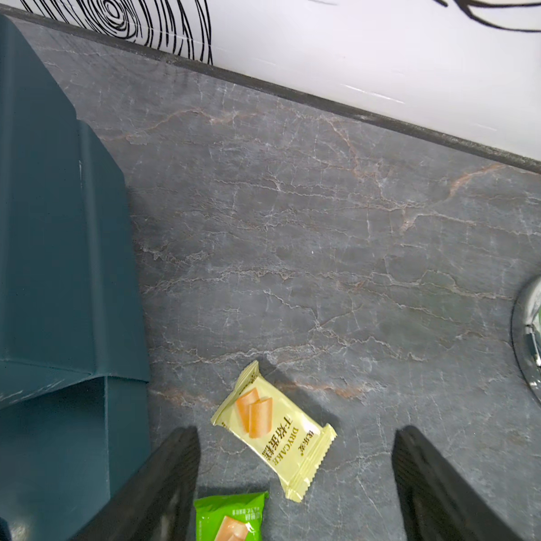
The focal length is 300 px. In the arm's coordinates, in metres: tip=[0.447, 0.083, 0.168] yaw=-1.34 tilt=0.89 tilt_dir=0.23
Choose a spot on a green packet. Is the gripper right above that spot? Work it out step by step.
Green packet: at (227, 515)
Spot straight below the gripper: (298, 427)
Gap right in the image ≈ -0.048 m
Gap up in the image ≈ -0.052 m
Image right, in the arm's axes = (cos(yaw), sin(yaw)) = (cos(-1.34), sin(-1.34)) = (0.229, -0.973)
Image up, in the arm's axes = (-sin(yaw), cos(yaw)) = (0.973, 0.229)
Move = gap right * image right + gap up * image up = -0.048 * (0.229, -0.973) + (-0.052) * (0.973, 0.229) = (-0.062, 0.035) m
Target = tip + move = (0.447, 0.083) + (-0.062, 0.035) = (0.385, 0.118) m
Length of the move = sqrt((-0.062)^2 + 0.035^2) = 0.071 m
Lined up (within 0.02 m)? 0.071 >= 0.02, so no
